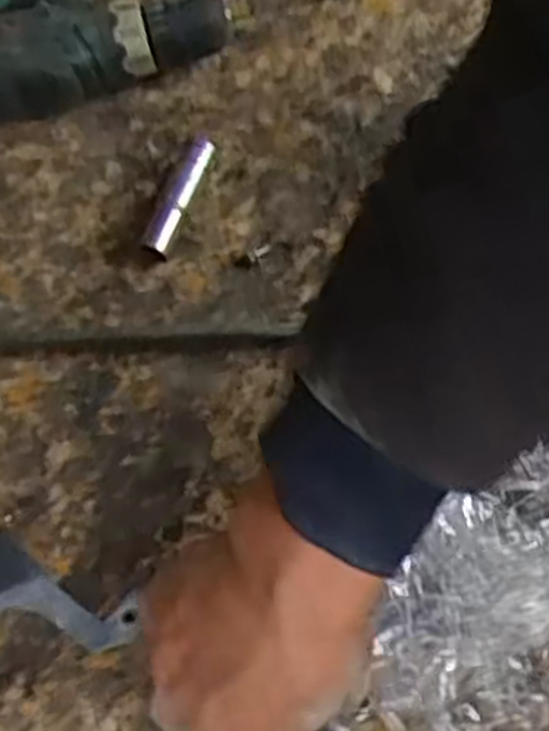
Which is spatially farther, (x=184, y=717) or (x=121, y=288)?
(x=121, y=288)

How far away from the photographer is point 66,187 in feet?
2.087

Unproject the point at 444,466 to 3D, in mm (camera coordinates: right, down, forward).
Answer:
(56, 33, 329)

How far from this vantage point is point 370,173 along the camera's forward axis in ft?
2.060

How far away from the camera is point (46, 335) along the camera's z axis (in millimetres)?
587

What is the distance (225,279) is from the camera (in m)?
0.602

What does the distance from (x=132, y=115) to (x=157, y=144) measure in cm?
2.4

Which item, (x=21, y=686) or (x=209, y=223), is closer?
(x=21, y=686)

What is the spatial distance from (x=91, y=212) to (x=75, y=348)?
0.308 feet

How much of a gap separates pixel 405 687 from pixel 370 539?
16.1cm

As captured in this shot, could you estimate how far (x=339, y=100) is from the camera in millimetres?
648

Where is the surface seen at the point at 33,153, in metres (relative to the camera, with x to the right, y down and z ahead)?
(-0.147, -0.129, 0.652)

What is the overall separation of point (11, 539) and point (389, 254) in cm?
29.6

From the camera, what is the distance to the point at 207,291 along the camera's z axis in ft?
1.971

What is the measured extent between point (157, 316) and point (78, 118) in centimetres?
15.7

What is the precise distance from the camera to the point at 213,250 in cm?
61.0

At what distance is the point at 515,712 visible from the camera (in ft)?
1.495

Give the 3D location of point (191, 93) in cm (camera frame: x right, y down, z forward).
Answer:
(-5.1, -17.0, 66.4)

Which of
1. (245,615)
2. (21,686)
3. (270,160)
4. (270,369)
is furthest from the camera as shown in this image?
(270,160)

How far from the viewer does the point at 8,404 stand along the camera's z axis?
573mm

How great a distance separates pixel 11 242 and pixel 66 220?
0.035 metres

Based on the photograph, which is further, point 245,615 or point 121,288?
point 121,288

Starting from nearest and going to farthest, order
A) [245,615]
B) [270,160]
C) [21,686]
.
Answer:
[245,615], [21,686], [270,160]
